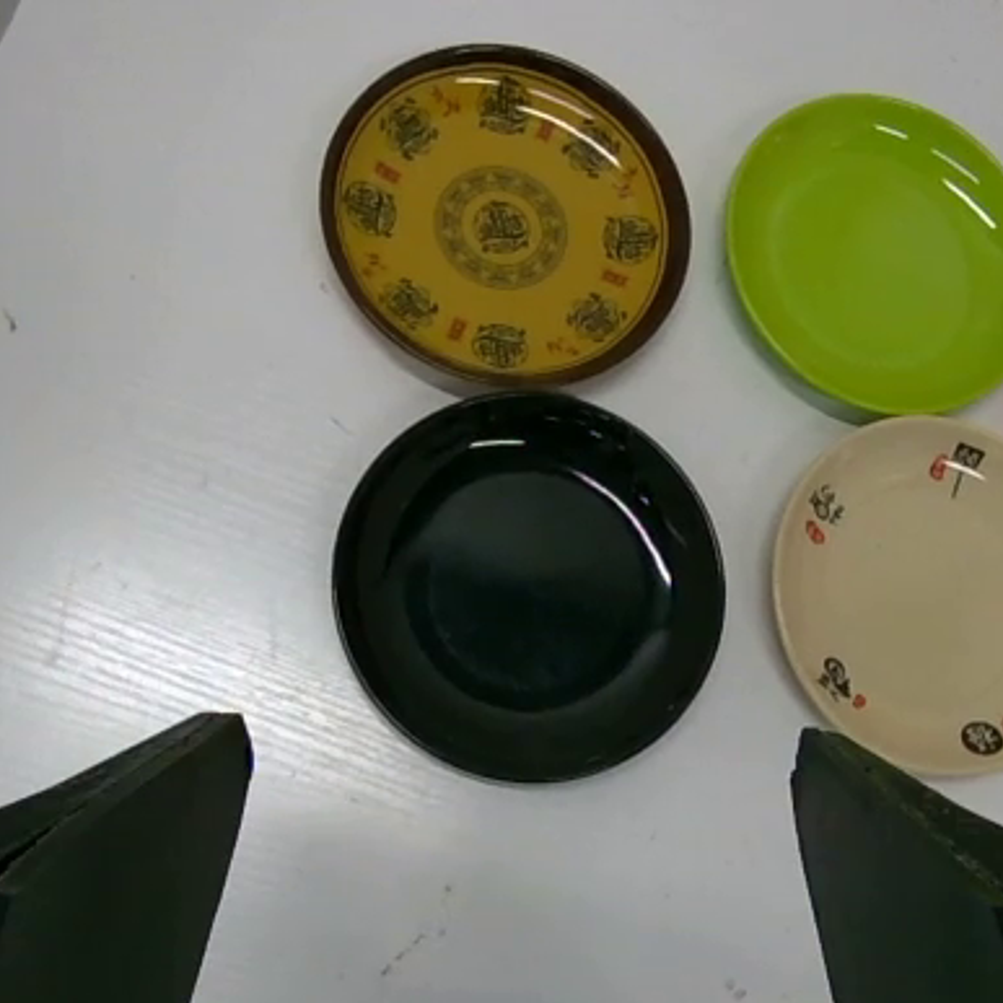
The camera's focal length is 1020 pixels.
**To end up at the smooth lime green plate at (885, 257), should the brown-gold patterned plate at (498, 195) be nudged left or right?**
right

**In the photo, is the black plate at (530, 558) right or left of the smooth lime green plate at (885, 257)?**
left

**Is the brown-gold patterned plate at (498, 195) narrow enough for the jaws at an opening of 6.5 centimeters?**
no

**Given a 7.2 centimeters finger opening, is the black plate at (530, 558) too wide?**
yes

